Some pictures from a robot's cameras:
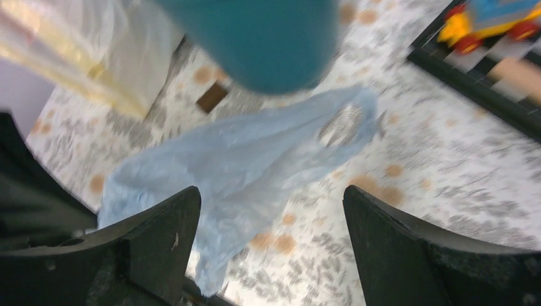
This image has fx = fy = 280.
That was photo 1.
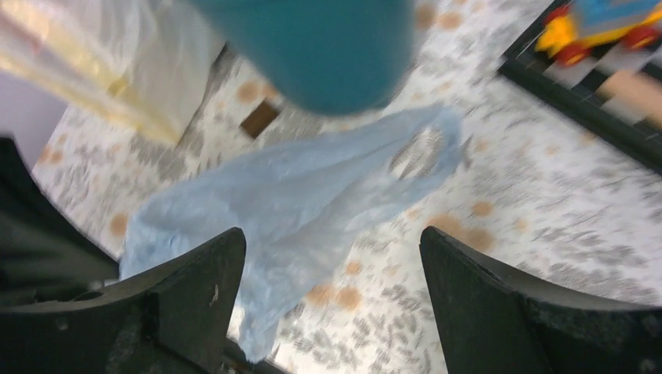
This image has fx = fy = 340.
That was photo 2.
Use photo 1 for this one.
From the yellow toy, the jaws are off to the left as seen in the photo.
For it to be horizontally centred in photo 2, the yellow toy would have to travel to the left.
